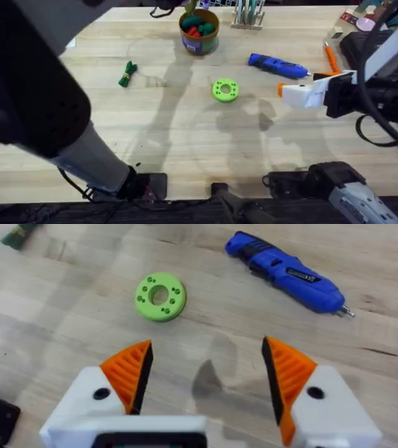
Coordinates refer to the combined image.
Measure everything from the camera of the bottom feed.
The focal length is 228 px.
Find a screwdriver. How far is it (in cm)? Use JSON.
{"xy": [286, 272], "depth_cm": 35.4}
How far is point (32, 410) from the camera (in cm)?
41.8
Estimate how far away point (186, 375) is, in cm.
38.7
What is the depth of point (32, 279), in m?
0.474
